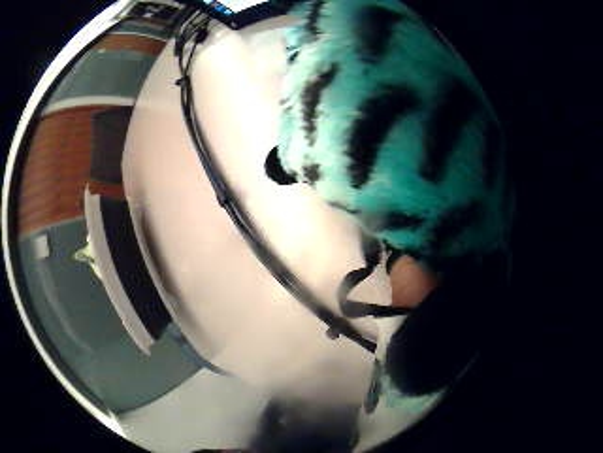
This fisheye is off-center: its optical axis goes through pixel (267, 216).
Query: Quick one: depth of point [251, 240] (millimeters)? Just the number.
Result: 133
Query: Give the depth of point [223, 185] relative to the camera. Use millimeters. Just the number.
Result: 150
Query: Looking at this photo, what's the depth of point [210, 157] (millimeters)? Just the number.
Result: 159
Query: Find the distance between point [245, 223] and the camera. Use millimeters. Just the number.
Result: 143
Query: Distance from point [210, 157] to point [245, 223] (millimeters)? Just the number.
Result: 91
